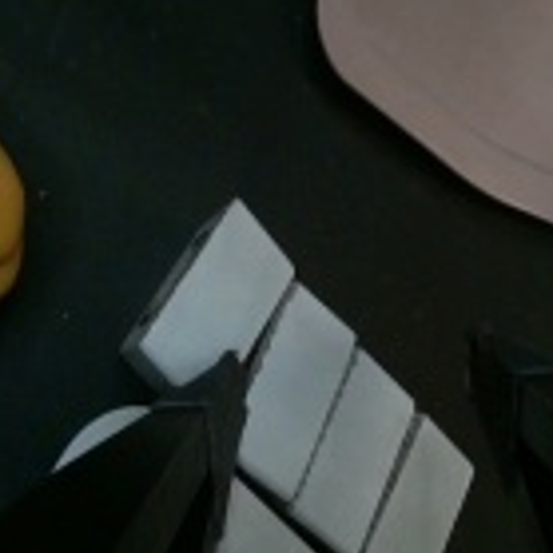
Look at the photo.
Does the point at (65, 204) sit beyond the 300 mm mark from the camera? No.
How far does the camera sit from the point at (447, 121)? Approx. 218 mm.
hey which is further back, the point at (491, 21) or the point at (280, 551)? The point at (491, 21).
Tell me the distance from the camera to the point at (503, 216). Approx. 232 mm.
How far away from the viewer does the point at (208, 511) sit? Approx. 123 mm.
